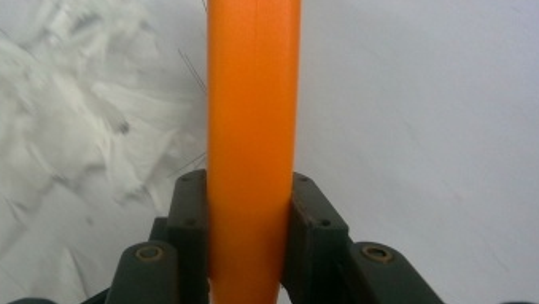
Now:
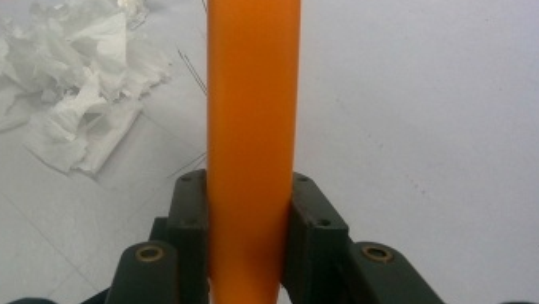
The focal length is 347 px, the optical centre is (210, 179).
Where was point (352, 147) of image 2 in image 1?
[423, 201]
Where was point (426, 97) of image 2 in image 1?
[531, 119]
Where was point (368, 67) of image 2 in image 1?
[455, 67]
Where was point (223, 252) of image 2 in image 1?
moved
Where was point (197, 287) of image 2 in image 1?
on the gripper
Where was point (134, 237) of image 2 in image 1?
out of view
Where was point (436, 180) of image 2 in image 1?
[524, 250]
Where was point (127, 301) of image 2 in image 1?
on the gripper
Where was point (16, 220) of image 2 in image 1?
out of view
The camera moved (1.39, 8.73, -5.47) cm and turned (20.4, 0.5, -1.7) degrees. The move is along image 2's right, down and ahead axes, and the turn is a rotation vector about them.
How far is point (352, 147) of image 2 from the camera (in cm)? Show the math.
In image 1: (423, 201)
Lens distortion: small
Corrected for the turn = (423, 201) rotated by (-20.4, -0.5, 1.7) degrees = (436, 340)
Disparity in y = 340 - 147 = 193 px
Pixels from centre = 340 - 179 = 161 px
Depth = (focal length * move down - pixels from centre * move ahead) / disparity = (347 * 8.73 - 161 * (-5.47)) / 193 = (3029.31 - (-880.67)) / 193 = 3909.98 / 193 = 20.3 cm
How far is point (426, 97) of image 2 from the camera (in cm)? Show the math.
In image 1: (531, 119)
Lens distortion: small
Corrected for the turn = (531, 119) rotated by (-20.4, -0.5, 1.7) degrees = (528, 253)
Disparity in y = 253 - 97 = 156 px
Pixels from centre = 253 - 179 = 74 px
Depth = (focal length * move down - pixels from centre * move ahead) / disparity = (347 * 8.73 - 74 * (-5.47)) / 156 = (3029.31 - (-404.78)) / 156 = 3434.09 / 156 = 22.0 cm
